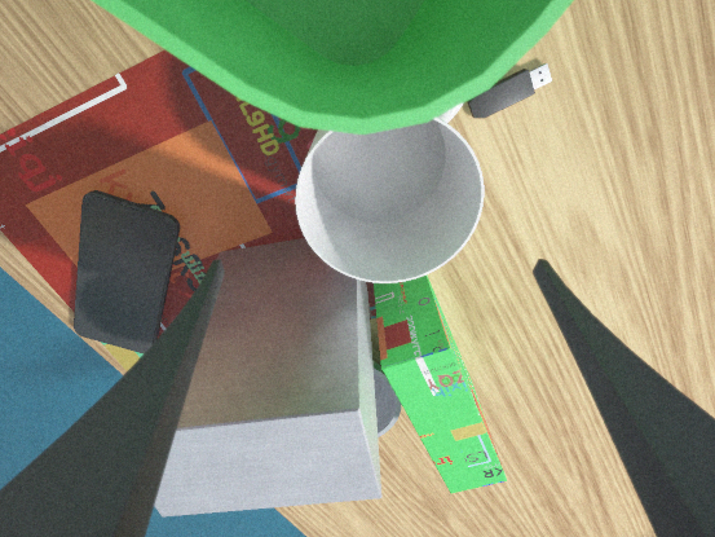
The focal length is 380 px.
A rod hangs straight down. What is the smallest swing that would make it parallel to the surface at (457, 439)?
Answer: 90°
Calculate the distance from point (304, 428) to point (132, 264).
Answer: 22.9 centimetres
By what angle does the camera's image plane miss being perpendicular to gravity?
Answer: 32°
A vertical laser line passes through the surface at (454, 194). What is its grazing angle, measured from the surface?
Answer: 0°
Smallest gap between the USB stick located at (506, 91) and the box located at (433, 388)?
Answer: 12.2 centimetres
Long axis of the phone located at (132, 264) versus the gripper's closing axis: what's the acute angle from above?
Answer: 69°
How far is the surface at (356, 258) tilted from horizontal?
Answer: 90°
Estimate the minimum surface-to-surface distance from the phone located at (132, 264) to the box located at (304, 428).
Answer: 3.6 centimetres
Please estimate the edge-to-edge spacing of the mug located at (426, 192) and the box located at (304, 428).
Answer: 1.0 centimetres
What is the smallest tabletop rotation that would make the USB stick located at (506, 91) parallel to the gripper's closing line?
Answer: 27°
